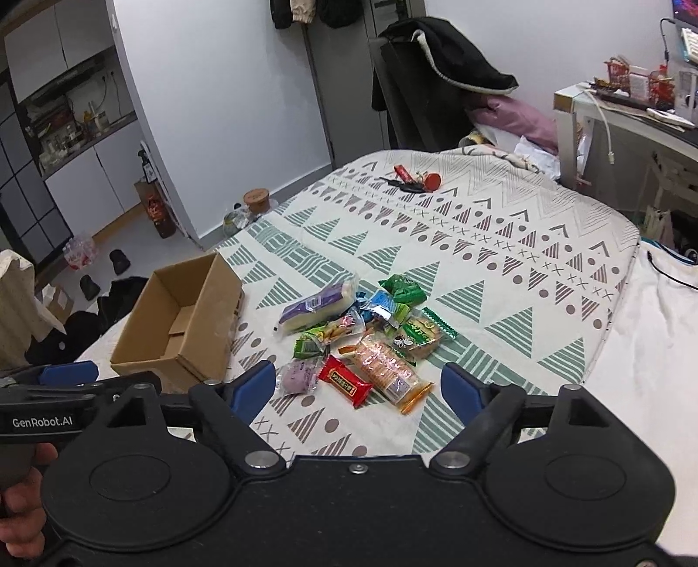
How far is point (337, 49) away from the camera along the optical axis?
4.292 feet

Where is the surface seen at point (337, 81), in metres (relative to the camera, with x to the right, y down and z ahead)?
(-0.105, -1.071, 1.461)

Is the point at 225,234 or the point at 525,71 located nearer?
the point at 525,71

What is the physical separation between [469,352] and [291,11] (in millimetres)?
1564

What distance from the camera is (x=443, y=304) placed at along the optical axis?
0.44 metres

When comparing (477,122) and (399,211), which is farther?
(477,122)

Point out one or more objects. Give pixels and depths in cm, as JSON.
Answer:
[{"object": "red bar", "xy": [345, 380], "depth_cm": 35.8}, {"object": "orange cracker pack", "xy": [386, 369], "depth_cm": 34.5}, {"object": "open cardboard box", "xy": [179, 319], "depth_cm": 53.0}, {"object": "small mauve packet", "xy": [299, 377], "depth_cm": 36.4}]

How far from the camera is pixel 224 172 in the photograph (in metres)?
1.48

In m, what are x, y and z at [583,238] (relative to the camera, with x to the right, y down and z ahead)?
(0.402, -0.085, 0.475)

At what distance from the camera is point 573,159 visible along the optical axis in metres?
0.61

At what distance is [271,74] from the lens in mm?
1381

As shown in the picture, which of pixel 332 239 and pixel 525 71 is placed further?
pixel 525 71

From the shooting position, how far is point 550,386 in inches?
12.59

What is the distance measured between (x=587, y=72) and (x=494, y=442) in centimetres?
112.6

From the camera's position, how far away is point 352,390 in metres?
0.35

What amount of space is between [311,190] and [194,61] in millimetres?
1060

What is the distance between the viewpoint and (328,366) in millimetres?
382

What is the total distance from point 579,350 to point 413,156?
60.7 cm
